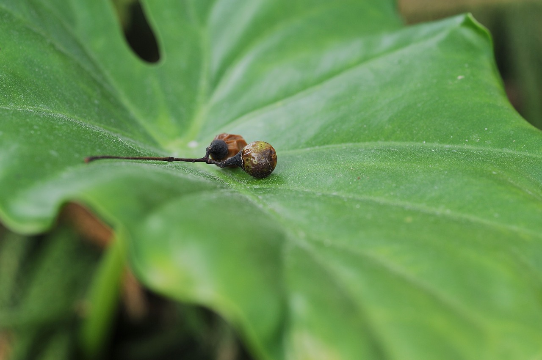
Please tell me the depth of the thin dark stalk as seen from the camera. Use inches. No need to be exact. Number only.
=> 6
